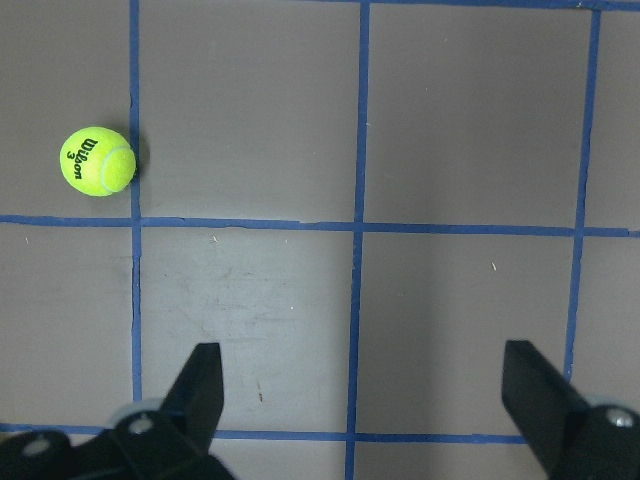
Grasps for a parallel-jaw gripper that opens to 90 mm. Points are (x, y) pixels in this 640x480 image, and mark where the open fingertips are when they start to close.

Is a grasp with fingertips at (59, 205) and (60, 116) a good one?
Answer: No

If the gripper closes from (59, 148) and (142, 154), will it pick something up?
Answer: Yes

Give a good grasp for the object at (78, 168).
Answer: [[96, 206], [105, 117]]

